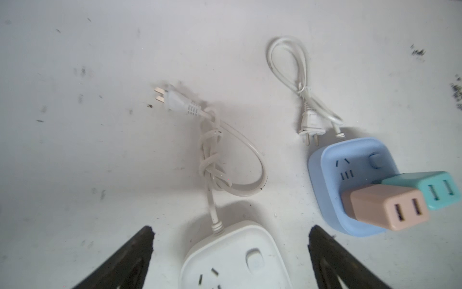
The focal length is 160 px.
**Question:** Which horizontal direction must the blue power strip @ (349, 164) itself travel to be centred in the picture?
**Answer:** Left.

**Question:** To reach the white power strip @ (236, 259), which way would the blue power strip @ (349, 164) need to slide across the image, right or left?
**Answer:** Left.

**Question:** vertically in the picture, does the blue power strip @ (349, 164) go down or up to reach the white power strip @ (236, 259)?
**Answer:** Down.

